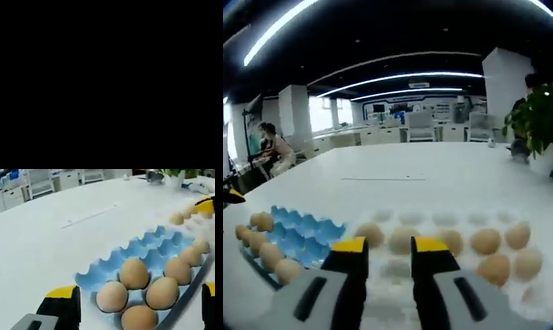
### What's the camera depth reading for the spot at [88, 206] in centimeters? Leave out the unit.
56.8

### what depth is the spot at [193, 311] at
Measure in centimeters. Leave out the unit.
16.4

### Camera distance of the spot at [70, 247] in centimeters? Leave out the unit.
34.3

